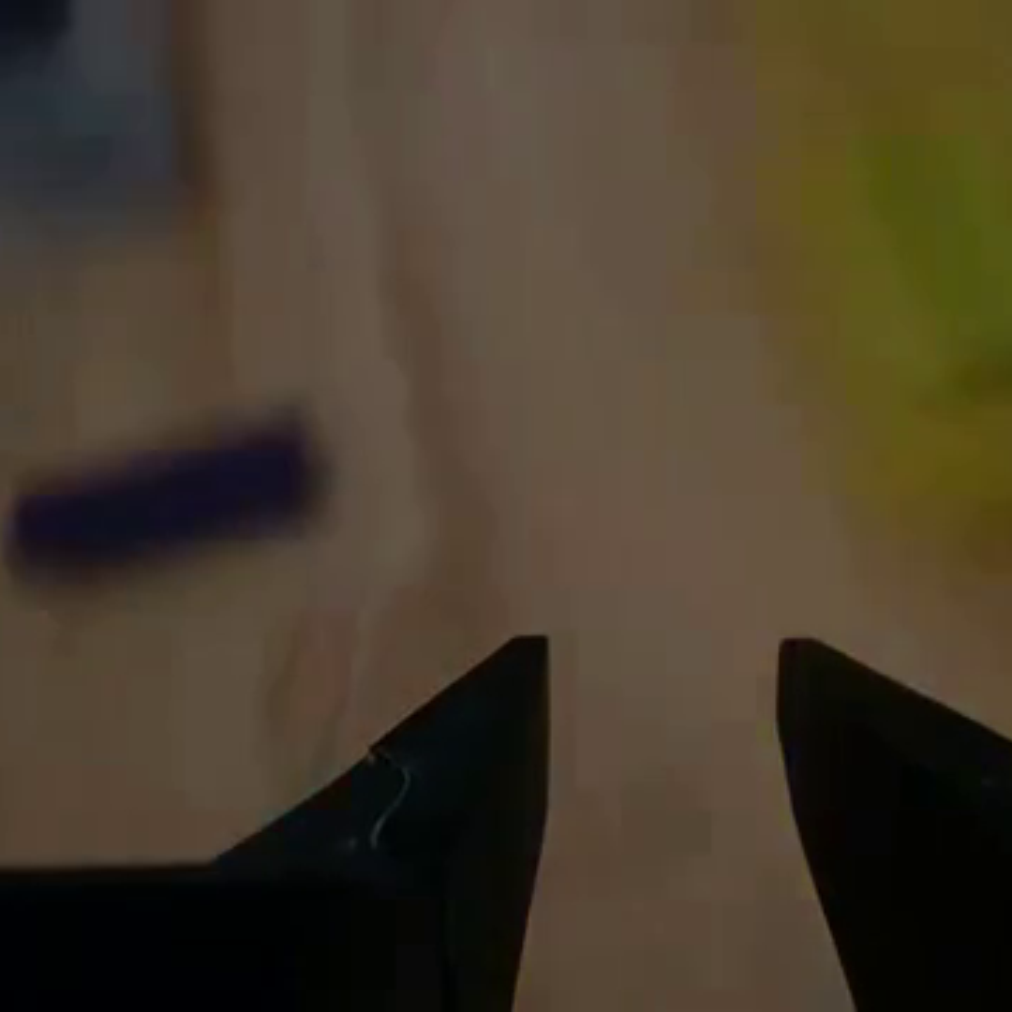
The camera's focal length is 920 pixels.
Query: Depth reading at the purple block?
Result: 24.8cm or so.
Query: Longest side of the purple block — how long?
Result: Around 8.6cm long.
